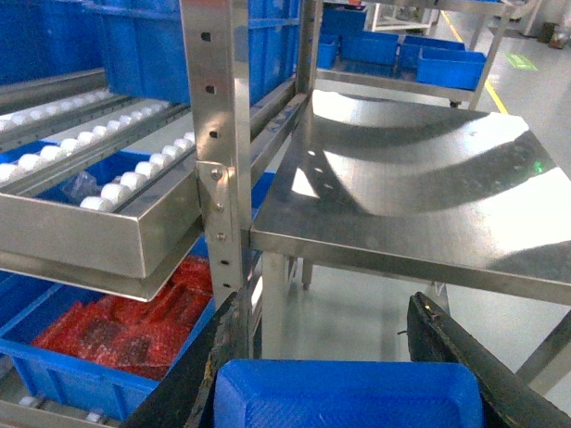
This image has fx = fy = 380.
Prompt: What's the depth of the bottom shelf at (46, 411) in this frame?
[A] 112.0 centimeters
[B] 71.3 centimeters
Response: B

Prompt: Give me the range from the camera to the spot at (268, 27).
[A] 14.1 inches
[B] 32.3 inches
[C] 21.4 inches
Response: B

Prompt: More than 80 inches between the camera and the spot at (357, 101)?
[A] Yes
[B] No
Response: B

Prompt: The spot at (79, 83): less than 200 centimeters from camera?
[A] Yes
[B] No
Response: A

